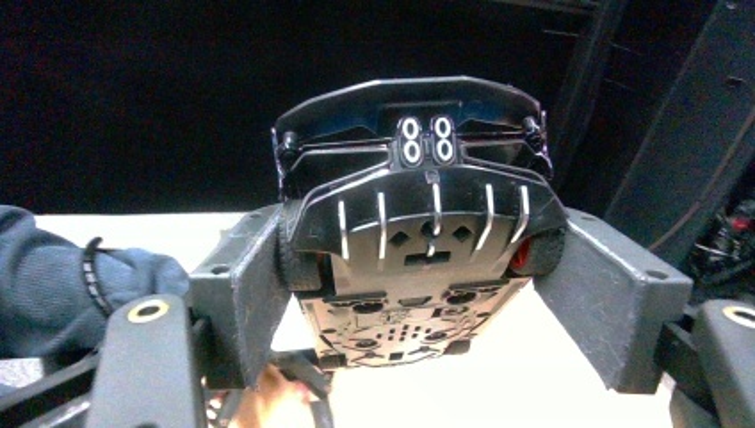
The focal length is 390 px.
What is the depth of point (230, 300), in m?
0.07
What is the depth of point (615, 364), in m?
0.07
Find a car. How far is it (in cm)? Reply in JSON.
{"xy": [422, 218], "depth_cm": 7.4}
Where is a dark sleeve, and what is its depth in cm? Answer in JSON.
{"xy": [50, 314], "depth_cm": 38.9}
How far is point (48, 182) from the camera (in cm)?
120.9
